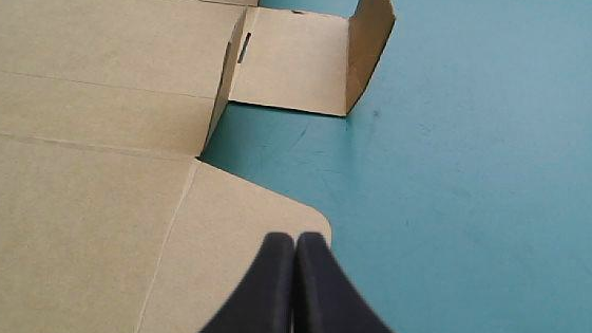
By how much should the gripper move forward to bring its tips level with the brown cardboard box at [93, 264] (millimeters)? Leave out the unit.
158
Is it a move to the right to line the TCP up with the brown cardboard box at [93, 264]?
nope
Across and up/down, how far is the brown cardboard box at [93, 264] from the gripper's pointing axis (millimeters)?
116 to the left; 109 down
